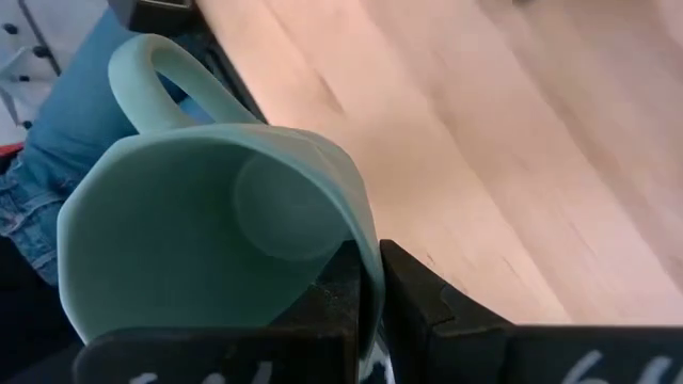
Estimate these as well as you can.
The green mug at [213, 245] from the point at [240, 40], distance? I need it in centimeters. A rough figure will do. Reply in plain English. -> Somewhere around 16 centimeters.
Is the distance from the camera to the point at [527, 79] smaller than the distance from the camera to the point at [240, 40]? Yes or no? -> yes
Tell me: the point at [351, 68] or the green mug at [213, 245], which is nearer the camera? Reply in plain English. -> Should be the green mug at [213, 245].
what is distance of the point at [184, 324] to the camera
I need it in centimeters. A rough figure will do. Reply in plain English. -> Looks like 12 centimeters.
